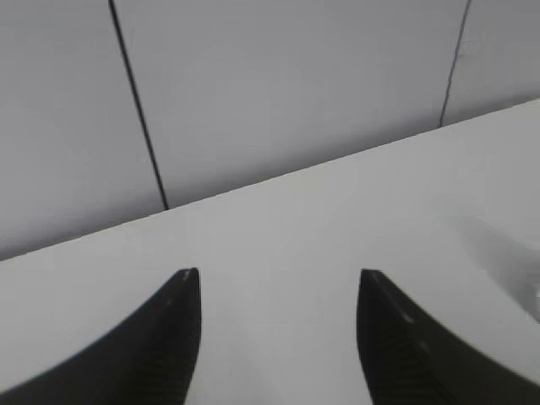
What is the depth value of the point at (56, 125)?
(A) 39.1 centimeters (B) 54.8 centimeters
(A)
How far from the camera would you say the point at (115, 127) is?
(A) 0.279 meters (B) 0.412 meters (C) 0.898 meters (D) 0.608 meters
(B)
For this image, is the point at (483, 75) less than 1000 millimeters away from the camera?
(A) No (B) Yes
(B)
